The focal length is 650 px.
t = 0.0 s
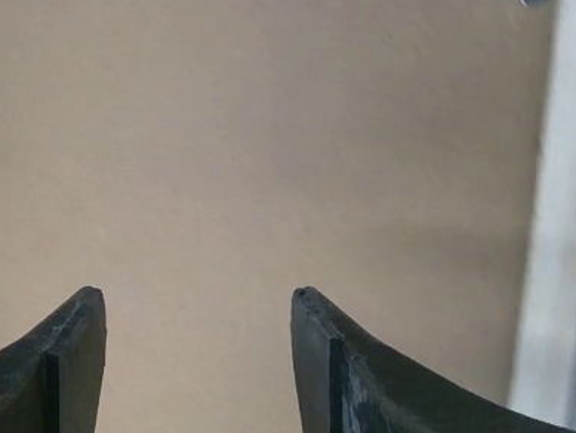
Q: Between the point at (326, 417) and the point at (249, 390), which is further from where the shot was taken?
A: the point at (249, 390)
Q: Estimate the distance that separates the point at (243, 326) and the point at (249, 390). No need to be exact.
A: approximately 1 in
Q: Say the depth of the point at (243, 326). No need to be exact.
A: approximately 10 in
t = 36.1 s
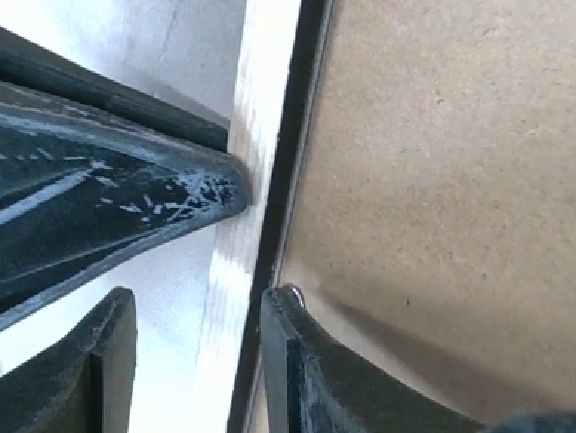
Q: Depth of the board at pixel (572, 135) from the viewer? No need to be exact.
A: approximately 4 in
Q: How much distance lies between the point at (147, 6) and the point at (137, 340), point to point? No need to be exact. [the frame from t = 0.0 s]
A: approximately 5 in
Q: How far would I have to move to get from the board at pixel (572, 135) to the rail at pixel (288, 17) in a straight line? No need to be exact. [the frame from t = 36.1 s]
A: approximately 2 in
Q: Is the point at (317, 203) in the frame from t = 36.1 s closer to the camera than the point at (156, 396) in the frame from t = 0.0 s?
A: yes
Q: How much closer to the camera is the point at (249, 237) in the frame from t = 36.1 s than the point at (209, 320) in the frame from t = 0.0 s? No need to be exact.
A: 4 in
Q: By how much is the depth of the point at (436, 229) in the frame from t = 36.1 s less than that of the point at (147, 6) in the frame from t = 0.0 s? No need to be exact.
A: 4 in
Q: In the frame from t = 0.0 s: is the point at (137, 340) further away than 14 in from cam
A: no
